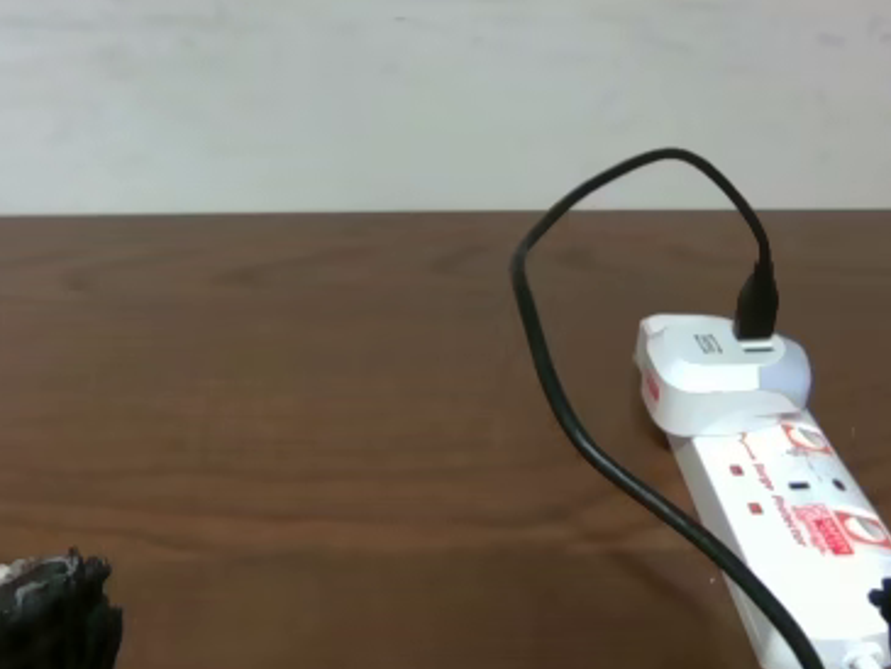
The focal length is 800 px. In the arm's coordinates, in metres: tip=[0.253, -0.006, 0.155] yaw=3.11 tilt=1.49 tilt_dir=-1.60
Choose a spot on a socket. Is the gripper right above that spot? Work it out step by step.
Socket: pixel (787, 531)
Where the gripper would land: below the picture
Gap right in the picture ≈ 0.111 m
Gap up in the picture ≈ 0.156 m
Picture right, in the arm's axes = (cos(yaw), sin(yaw)) = (cos(3.11), sin(3.11)) = (-1.000, 0.032)
Picture up, in the arm's axes = (-sin(yaw), cos(yaw)) = (-0.032, -1.000)
Move = gap right × picture right + gap up × picture up = 0.111 × (-1.000, 0.032) + 0.156 × (-0.032, -1.000) = (-0.116, -0.152) m
Goal = tip + move = (0.253, -0.006) + (-0.116, -0.152) = (0.137, -0.158) m
Distance to move = √((-0.116)² + (-0.152)²) = 0.191 m
Lined up (within 0.02 m)? 0.191 ≥ 0.02, so no
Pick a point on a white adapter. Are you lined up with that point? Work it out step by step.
White adapter: pixel (714, 362)
Where the gripper would land: below the picture
Gap right in the picture ≈ 0.098 m
Gap up in the picture ≈ 0.227 m
Picture right, in the arm's axes = (cos(yaw), sin(yaw)) = (cos(3.11), sin(3.11)) = (-1.000, 0.032)
Picture up, in the arm's axes = (-sin(yaw), cos(yaw)) = (-0.032, -1.000)
Move = gap right × picture right + gap up × picture up = 0.098 × (-1.000, 0.032) + 0.227 × (-0.032, -1.000) = (-0.105, -0.224) m
Goal = tip + move = (0.253, -0.006) + (-0.105, -0.224) = (0.148, -0.230) m
Distance to move = √((-0.105)² + (-0.224)²) = 0.247 m
Lined up (within 0.02 m)? 0.247 ≥ 0.02, so no
